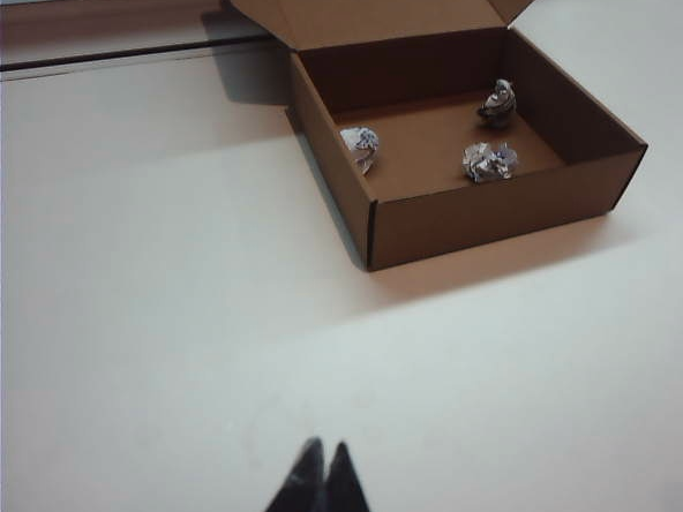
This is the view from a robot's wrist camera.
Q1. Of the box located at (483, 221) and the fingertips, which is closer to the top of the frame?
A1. the box located at (483, 221)

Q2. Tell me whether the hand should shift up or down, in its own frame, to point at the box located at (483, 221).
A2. down

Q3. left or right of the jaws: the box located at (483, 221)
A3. right

